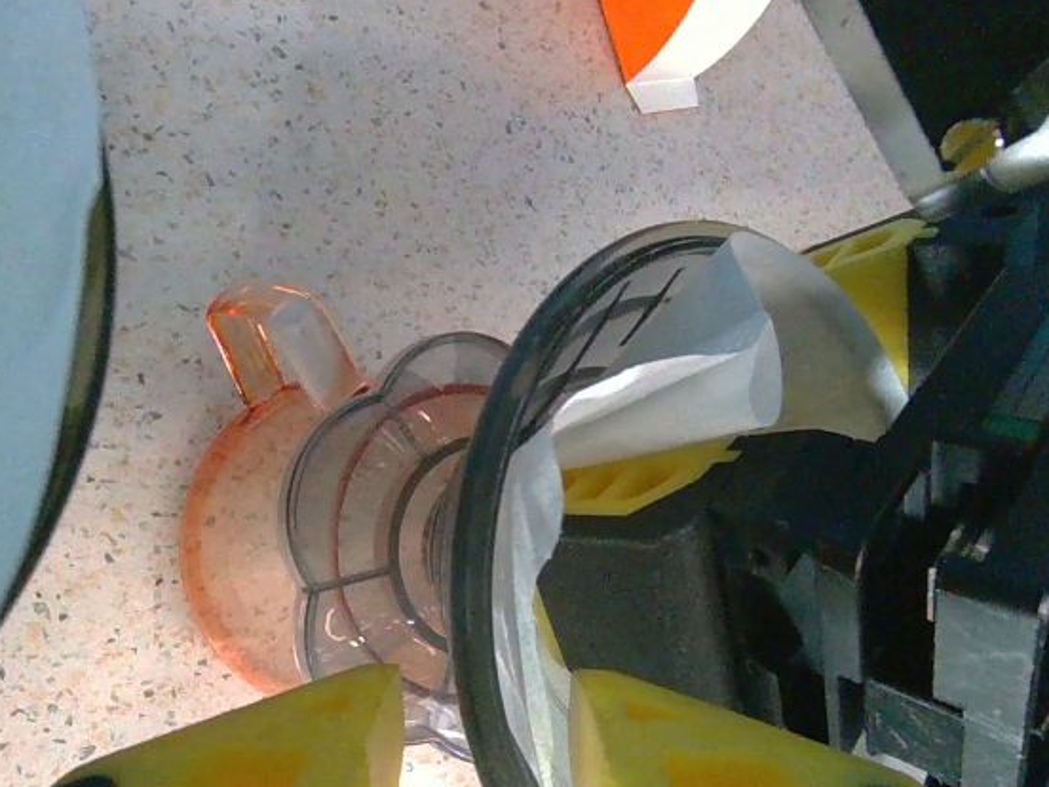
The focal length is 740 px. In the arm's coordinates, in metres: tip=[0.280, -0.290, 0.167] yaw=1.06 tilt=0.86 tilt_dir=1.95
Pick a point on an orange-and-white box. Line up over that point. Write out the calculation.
Orange-and-white box: at (675, 29)
Spot straight below the gripper: (484, 708)
Gap right in the picture: about 0.177 m
Gap up in the picture: about 0.243 m
Picture right, in the arm's axes = (cos(yaw), sin(yaw)) = (cos(1.06), sin(1.06)) = (0.489, 0.872)
Picture up, in the arm's axes = (-sin(yaw), cos(yaw)) = (-0.872, 0.489)
Move = gap right * picture right + gap up * picture up = 0.177 * (0.489, 0.872) + 0.243 * (-0.872, 0.489) = (-0.125, 0.273) m
Target = tip + move = (0.280, -0.290) + (-0.125, 0.273) = (0.155, -0.017) m
Distance to move = sqrt((-0.125)^2 + 0.273^2) = 0.300 m
Lined up before the move (within 0.02 m)? 0.300 >= 0.02, so no
